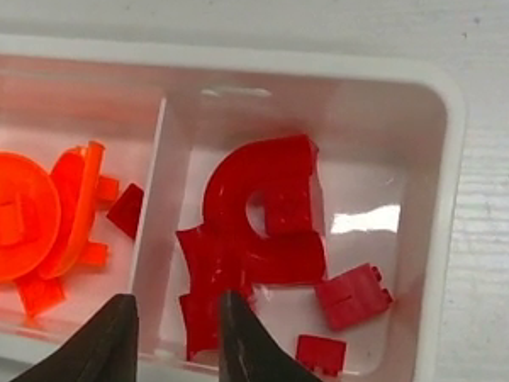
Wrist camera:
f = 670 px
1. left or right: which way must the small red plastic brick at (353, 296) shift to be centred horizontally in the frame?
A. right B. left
B
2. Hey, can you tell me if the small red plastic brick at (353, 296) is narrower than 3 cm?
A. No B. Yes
B
